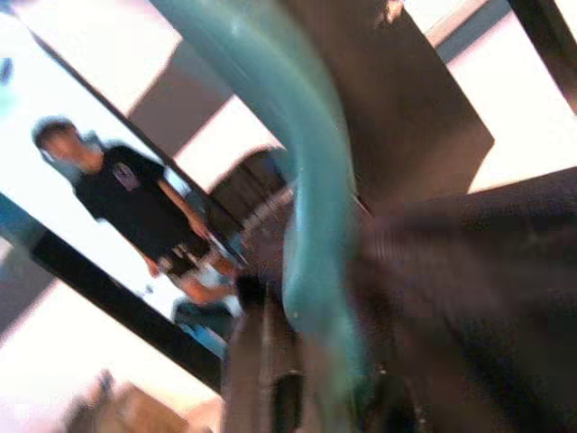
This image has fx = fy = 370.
1. depth from camera for the surface at (270, 381)
Give it in cm. Number only.
6.6
2. From the surface at (313, 285), how far is the surface at (270, 381)? Give it in cm. Number only.
1.9
3. What distance is there between the surface at (301, 306) and the surface at (297, 341)? Give it in cm. Number only.
0.7
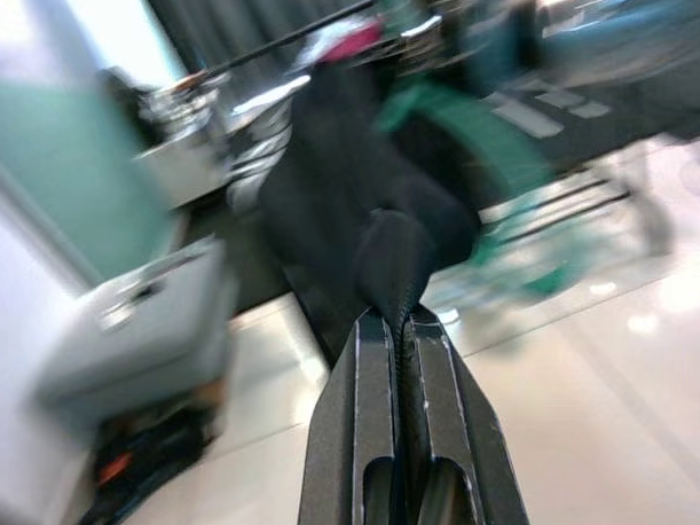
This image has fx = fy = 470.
4. depth from camera for the surface at (682, 437)
Give it in cm. Number only.
90.7
5. From the surface at (439, 496), how far is the surface at (423, 415)? Give it in cm. Number only.
1.1
6. What distance is there between the surface at (682, 439) and the surface at (393, 443)? Give it in cm. Number only.
110.8
